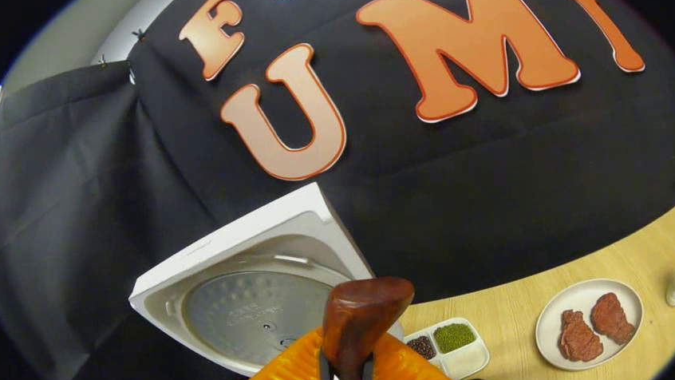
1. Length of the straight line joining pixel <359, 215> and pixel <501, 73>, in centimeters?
Close to 43.8 cm.
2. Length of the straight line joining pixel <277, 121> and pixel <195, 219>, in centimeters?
Close to 43.4 cm.
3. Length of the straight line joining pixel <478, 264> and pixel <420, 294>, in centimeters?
Close to 18.2 cm.
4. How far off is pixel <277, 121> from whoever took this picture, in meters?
Approximately 0.552 m.
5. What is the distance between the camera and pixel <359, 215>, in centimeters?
55.1 cm or so.
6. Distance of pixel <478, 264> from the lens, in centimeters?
About 51.4 cm.
